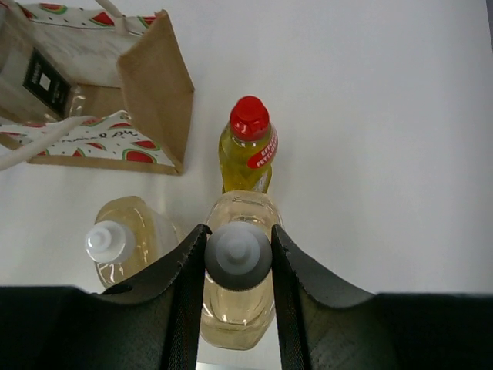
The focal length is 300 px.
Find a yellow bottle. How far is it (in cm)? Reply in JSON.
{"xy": [249, 138], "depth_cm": 22.0}
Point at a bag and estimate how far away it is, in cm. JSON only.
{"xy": [124, 59], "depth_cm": 28.8}
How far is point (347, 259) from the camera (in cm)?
38.5
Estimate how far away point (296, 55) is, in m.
0.470
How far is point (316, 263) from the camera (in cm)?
9.6
